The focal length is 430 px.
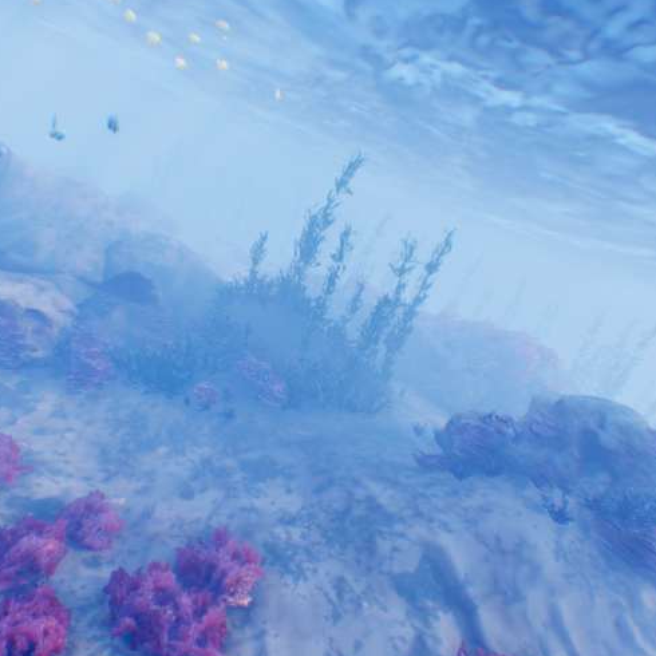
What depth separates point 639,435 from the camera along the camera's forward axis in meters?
10.3

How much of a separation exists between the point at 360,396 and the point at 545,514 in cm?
911

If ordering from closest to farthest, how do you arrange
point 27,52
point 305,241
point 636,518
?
1. point 636,518
2. point 305,241
3. point 27,52

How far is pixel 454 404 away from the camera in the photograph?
21361mm

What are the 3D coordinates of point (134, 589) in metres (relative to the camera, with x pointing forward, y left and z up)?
(6.52, 3.09, -4.19)

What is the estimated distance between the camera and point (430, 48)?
50.2 feet

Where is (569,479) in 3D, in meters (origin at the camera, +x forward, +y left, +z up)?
(10.36, -5.79, -3.69)

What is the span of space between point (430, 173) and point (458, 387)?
69.3ft

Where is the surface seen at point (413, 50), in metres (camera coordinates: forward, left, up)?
(15.94, -2.99, 9.85)

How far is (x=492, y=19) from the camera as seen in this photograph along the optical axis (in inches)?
484

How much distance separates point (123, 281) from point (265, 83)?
2027cm

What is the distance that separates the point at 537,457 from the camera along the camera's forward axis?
36.2ft

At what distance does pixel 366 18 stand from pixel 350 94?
9.27 meters

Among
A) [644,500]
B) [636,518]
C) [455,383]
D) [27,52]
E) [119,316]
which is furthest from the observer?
[27,52]

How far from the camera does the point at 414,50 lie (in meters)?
15.9

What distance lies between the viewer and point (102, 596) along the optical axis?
6.57 metres

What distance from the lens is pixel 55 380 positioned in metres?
13.0

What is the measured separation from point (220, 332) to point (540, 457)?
1193cm

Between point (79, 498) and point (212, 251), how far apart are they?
31.5m

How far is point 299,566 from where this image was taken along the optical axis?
8225 millimetres

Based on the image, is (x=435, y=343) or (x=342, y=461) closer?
(x=342, y=461)

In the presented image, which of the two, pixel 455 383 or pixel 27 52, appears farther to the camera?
pixel 27 52

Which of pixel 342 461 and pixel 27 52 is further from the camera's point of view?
pixel 27 52
